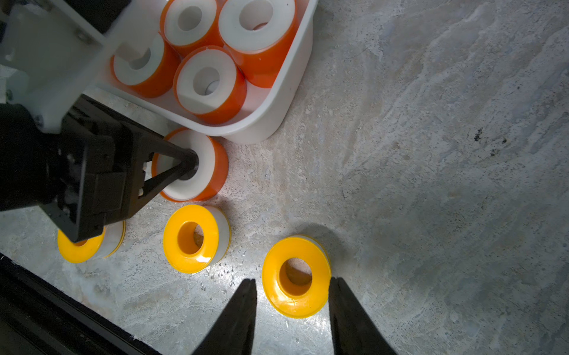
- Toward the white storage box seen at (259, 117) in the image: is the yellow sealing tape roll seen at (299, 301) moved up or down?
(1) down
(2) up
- (2) up
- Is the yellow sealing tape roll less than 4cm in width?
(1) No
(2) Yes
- (1) No
